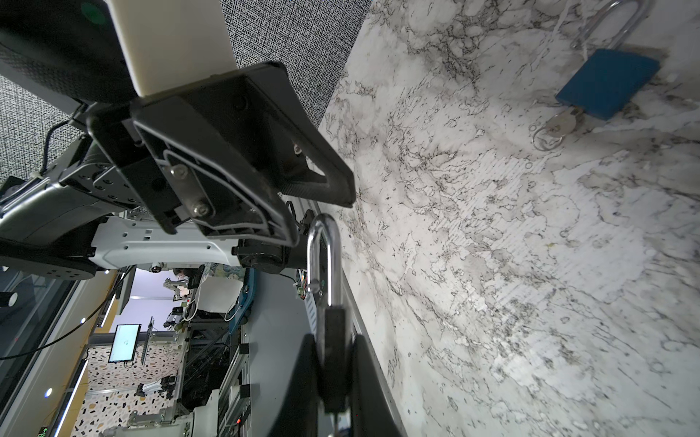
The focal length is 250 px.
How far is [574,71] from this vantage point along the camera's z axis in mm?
191

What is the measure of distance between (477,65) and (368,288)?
0.931 feet

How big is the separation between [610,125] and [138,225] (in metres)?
0.533

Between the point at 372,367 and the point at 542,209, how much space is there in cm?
19.4

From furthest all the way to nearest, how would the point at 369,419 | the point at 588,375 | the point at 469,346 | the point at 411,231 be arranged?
the point at 411,231 → the point at 469,346 → the point at 588,375 → the point at 369,419

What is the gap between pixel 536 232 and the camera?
191 mm

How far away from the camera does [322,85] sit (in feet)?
2.045

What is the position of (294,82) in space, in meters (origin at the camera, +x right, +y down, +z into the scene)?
(-0.112, -0.295, 0.603)

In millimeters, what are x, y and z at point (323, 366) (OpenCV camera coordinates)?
(-5, 45, 75)

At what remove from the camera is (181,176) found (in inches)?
4.72

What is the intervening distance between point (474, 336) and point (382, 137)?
274 mm

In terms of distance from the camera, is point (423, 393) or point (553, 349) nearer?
point (553, 349)

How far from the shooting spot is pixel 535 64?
0.215m

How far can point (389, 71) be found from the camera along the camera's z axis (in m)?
0.399

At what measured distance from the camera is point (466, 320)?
0.222 meters

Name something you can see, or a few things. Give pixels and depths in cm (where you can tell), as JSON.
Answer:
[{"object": "shackle", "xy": [325, 242]}, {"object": "dark padlock", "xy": [333, 351], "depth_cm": 7.6}]

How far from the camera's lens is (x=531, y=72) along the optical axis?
21.6 cm

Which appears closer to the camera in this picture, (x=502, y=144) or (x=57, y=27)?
(x=57, y=27)
